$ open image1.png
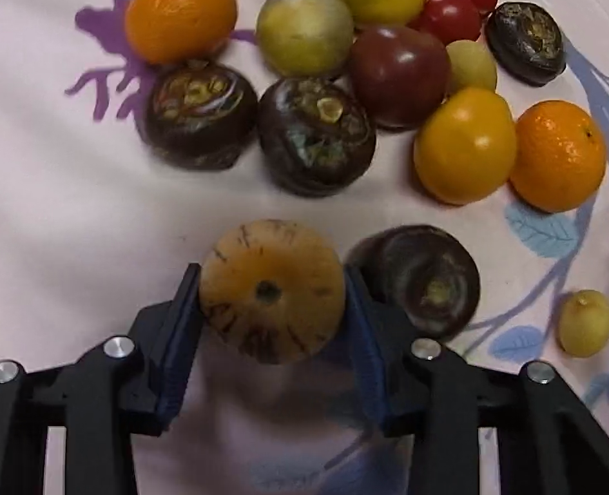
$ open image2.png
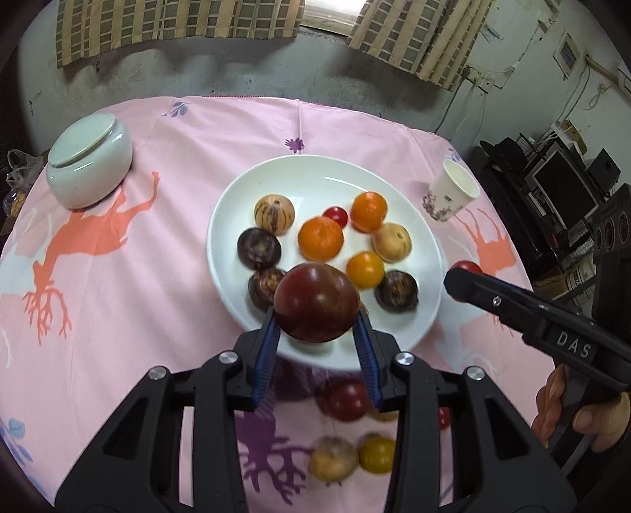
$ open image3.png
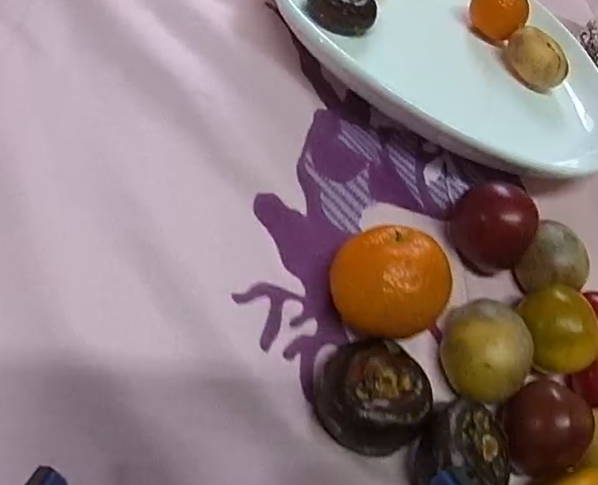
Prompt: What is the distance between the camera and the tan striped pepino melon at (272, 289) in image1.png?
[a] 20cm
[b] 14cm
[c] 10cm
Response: [c] 10cm

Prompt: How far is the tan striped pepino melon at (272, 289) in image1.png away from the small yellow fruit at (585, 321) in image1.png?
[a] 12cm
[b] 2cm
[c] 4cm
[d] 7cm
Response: [a] 12cm

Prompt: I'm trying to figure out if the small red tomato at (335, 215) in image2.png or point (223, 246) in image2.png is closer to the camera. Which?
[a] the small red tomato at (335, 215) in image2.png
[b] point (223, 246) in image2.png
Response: [b] point (223, 246) in image2.png

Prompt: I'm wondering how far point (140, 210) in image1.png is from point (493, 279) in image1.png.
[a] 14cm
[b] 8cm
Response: [a] 14cm

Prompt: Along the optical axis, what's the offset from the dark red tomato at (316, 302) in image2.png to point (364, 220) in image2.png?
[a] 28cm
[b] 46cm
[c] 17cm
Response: [c] 17cm

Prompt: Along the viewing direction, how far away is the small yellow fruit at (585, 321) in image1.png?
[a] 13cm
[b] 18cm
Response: [a] 13cm

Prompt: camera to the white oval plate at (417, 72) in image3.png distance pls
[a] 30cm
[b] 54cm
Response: [a] 30cm

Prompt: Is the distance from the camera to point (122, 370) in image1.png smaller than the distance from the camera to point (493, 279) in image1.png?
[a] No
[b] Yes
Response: [b] Yes

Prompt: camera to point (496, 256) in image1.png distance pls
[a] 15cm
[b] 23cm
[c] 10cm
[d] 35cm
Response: [a] 15cm

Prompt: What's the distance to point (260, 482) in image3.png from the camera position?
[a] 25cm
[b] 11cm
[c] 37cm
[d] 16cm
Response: [d] 16cm

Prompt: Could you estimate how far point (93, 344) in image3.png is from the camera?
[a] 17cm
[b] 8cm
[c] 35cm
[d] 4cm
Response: [a] 17cm

